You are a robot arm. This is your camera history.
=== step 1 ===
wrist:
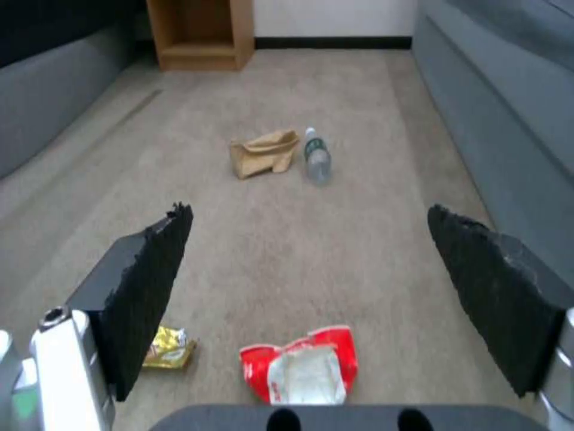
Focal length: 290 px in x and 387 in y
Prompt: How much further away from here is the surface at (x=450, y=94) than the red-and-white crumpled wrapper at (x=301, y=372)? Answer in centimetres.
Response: 48

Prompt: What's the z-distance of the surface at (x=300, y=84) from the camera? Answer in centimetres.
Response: 121

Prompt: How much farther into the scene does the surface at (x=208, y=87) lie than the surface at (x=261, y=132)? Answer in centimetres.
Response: 31

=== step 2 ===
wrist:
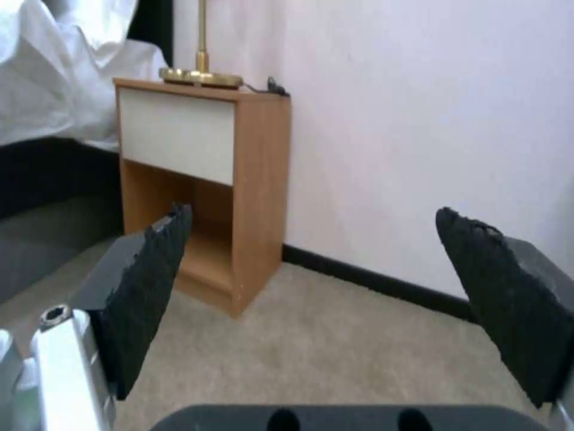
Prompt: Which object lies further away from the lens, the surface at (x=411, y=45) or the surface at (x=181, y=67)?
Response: surface at (x=181, y=67)

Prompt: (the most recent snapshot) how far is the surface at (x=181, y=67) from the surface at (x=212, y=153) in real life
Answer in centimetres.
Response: 52

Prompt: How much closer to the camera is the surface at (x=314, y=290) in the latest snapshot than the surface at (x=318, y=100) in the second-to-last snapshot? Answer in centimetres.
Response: 17

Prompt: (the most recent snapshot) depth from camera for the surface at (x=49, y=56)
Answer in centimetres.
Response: 60

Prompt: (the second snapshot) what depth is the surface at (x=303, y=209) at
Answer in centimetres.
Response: 100

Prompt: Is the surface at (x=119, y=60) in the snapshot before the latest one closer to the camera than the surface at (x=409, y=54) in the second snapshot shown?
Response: nope

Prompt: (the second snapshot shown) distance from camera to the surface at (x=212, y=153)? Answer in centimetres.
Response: 70

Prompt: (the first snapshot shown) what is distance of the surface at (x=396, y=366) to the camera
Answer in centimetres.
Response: 42

